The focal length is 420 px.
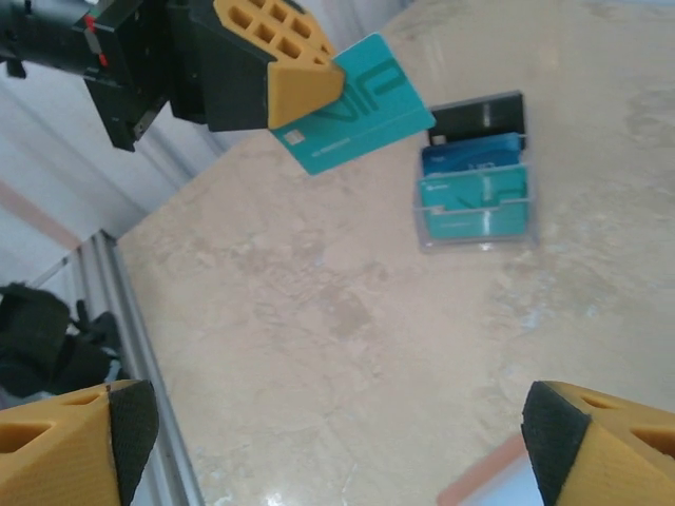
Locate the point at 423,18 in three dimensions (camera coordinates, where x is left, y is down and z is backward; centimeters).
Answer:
(-14.8, -38.8, -69.0)

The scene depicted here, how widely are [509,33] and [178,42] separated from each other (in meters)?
0.537

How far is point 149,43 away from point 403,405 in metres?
0.296

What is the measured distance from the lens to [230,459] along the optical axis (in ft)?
1.204

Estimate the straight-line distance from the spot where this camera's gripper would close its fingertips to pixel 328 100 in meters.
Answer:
0.151

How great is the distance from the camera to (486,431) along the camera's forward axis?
297 mm

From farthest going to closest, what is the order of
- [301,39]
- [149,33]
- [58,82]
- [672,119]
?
[58,82], [672,119], [301,39], [149,33]

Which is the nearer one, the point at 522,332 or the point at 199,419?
the point at 522,332

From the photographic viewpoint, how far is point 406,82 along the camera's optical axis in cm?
19.3

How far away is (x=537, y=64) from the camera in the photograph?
506mm

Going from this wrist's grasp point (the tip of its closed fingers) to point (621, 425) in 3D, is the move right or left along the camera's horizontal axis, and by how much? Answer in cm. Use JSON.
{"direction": "right", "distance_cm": 4.8}

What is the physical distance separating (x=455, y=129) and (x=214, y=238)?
34.1 cm

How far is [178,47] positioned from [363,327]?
0.919 ft

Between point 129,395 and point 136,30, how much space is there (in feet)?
0.463

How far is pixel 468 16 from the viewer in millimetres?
633

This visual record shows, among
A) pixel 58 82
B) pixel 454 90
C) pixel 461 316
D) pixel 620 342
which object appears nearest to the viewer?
pixel 620 342

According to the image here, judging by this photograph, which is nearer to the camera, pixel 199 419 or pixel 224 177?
pixel 199 419

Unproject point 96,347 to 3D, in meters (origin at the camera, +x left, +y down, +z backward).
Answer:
(0.272, 0.110, -0.470)

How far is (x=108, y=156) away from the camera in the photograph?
2.177ft

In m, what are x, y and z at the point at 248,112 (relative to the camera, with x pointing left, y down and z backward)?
(0.041, -0.065, -0.196)

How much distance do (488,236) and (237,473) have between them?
0.307 m

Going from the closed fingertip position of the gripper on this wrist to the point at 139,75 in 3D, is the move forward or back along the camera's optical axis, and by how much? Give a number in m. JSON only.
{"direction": "forward", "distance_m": 0.078}

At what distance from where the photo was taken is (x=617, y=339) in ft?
0.975

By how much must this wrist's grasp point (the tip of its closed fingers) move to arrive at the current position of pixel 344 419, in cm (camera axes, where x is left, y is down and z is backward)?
(-0.7, 10.7, -25.2)

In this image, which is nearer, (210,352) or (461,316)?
(461,316)

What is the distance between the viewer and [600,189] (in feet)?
1.222

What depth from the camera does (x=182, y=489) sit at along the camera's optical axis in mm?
368
